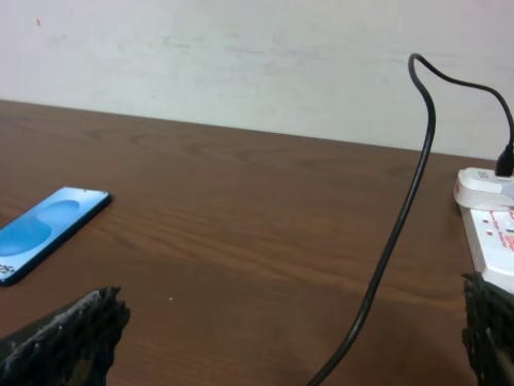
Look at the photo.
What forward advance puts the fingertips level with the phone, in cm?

20.9 cm

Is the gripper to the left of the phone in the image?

No

